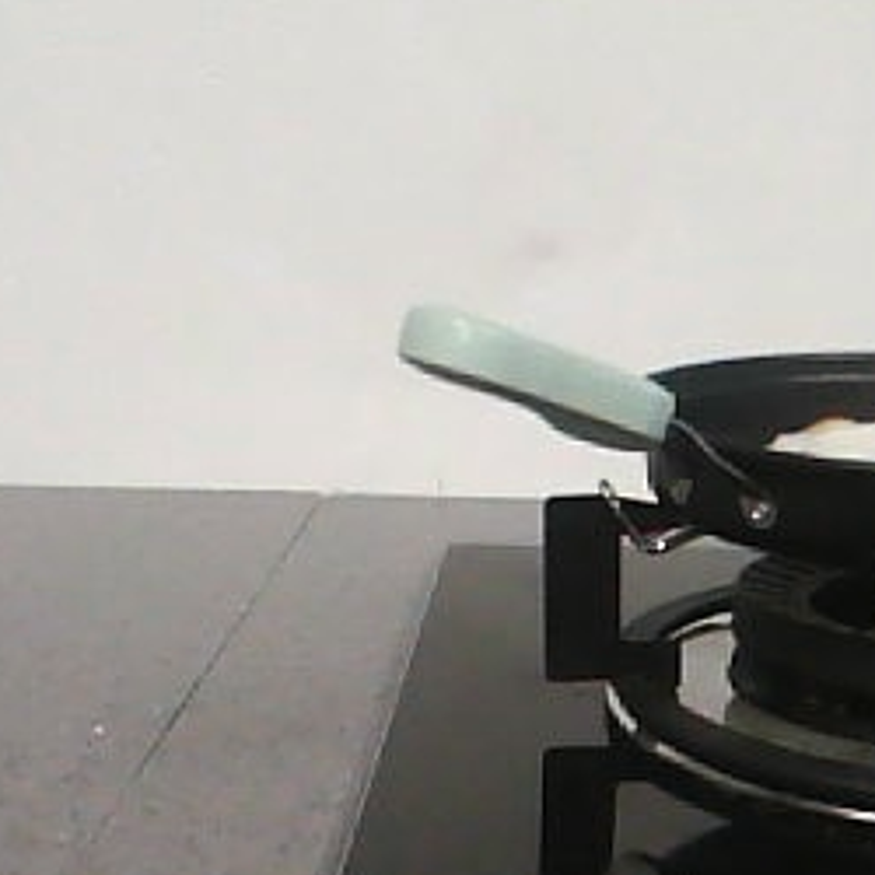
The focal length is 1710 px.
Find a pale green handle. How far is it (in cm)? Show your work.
Pixel: (596, 400)
Endpoints: (400, 330), (666, 427)
Size in pixels = √((666 - 400)² + (427 - 330)²) = 283 px
Actual size ≈ 6.1 cm
Distance = focal length × actual size / size in pixels = 1710 × 6.1 / 283 = 36.9 cm
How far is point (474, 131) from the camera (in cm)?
68.4
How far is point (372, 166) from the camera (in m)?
0.689
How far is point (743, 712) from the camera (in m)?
0.443
